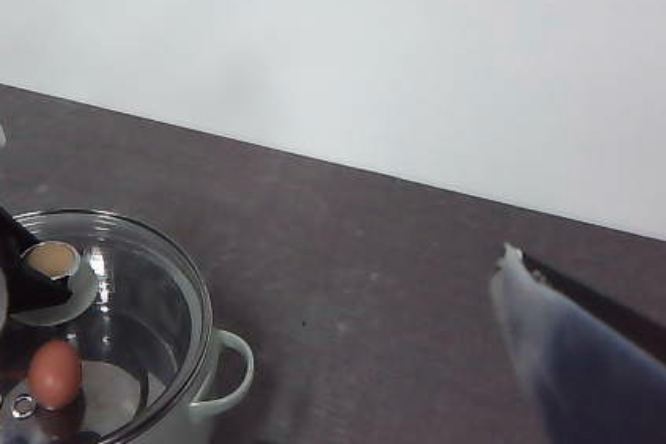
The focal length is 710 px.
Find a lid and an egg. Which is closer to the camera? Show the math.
Lid: at (142, 333), depth ≈ 61.5 cm
Egg: at (55, 366), depth ≈ 53.6 cm
Compare the depths: 53.6 < 61.5
Answer: egg
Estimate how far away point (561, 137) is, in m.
0.838
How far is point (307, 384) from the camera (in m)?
0.663
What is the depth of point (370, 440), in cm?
61.9
